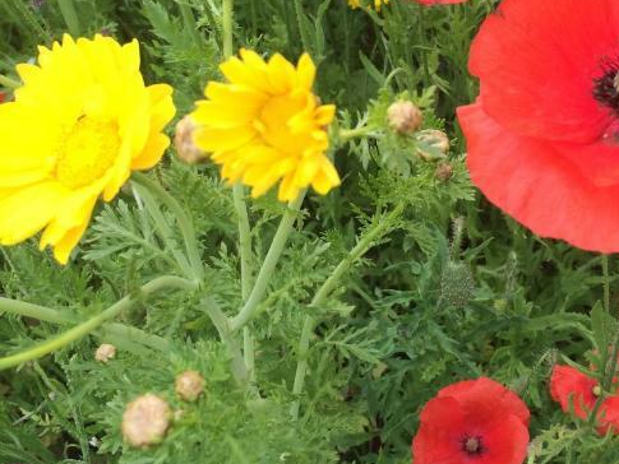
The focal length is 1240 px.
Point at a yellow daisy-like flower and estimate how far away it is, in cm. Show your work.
Pixel: (267, 125)
Endpoints: (223, 63), (320, 194)
Span in the image = sqrt((320 - 223)^2 + (194 - 63)^2) = 163 px
Physical span: about 3.3 cm
Distance = focal length * physical span / span in the image = 1240 * 3.3 / 163 = 25.1 cm
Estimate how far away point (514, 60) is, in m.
0.278
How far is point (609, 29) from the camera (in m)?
0.289
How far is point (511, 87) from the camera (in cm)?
27.4
